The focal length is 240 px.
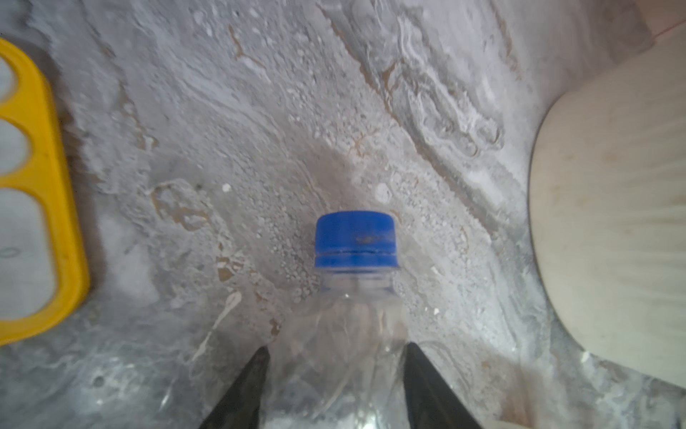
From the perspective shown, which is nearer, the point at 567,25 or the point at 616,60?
the point at 567,25

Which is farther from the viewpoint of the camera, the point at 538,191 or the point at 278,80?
the point at 538,191

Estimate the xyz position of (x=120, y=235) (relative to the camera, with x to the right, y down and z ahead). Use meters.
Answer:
(-0.078, 0.005, 0.087)

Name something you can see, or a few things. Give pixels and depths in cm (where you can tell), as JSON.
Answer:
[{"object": "floor", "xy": [259, 111], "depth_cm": 10.9}, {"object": "clear blue-capped bottle", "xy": [354, 242]}, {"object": "yellow calculator", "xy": [40, 208]}]

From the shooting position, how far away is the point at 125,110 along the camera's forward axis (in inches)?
3.56

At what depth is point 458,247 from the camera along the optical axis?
14.8cm

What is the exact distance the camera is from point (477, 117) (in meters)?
0.162

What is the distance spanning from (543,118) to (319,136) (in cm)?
19.0

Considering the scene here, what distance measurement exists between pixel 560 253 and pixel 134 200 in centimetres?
23.5

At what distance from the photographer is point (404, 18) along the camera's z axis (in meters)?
0.144

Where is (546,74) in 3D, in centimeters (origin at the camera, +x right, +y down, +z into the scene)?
(17.2, -11.2, 19.6)

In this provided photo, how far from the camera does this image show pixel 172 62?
0.318 feet

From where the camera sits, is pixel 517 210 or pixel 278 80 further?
pixel 517 210

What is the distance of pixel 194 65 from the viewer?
0.100 metres

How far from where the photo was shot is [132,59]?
0.302ft

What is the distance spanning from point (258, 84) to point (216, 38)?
23mm

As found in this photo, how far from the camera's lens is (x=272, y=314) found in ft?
0.344

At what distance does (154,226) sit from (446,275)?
0.480 feet
